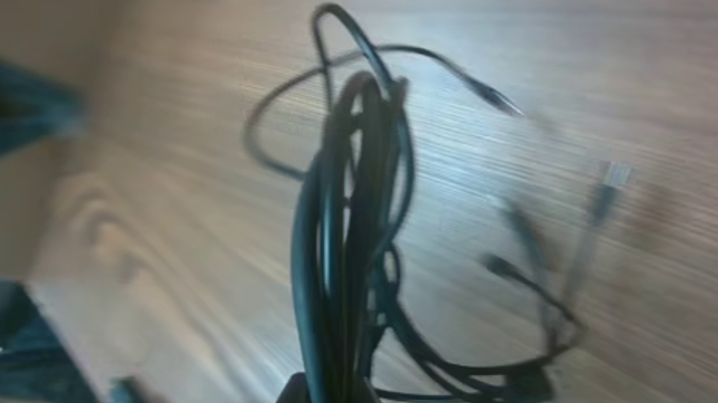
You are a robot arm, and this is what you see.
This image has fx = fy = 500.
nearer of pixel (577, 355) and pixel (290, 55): Pixel (577, 355)
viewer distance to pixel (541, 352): 0.299 m
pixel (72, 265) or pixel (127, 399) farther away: Pixel (72, 265)
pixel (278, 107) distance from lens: 0.488 m
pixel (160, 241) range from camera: 0.576 m
